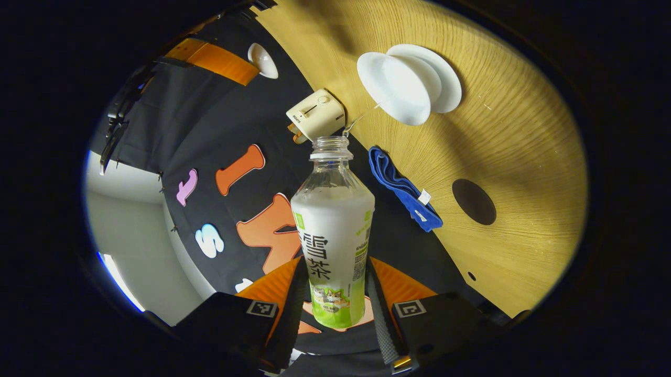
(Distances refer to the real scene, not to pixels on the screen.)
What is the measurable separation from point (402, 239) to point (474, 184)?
43.6 cm

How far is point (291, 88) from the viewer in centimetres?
56.6

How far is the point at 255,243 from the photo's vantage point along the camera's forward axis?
60.9 centimetres

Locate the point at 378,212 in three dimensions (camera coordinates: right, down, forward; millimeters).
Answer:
(155, 88, 578)

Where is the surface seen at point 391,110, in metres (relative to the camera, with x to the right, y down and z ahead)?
(0.052, -0.085, 0.133)

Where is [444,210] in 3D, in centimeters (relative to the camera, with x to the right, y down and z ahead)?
(25.8, 5.3, 33.4)

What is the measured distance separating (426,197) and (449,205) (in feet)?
0.301

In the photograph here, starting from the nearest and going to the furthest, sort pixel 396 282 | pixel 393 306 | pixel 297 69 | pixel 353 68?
pixel 393 306 → pixel 396 282 → pixel 353 68 → pixel 297 69

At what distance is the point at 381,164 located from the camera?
18.30 inches

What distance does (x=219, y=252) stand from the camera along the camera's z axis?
0.657m

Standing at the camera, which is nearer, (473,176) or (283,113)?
(473,176)

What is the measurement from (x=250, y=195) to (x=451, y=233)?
751mm

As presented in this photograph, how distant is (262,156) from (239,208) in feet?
0.911

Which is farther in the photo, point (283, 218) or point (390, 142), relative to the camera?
point (283, 218)

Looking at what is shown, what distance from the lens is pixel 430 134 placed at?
19.5 centimetres

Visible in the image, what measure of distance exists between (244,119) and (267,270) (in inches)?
30.86

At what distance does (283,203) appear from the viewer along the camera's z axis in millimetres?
627

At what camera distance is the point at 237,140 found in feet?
2.281

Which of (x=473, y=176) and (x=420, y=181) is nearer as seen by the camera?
(x=473, y=176)

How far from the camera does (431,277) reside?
495 mm

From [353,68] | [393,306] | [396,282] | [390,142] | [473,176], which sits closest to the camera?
[393,306]

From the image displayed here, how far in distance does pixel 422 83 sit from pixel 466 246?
44.7 centimetres

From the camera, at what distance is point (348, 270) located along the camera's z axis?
3.83 inches
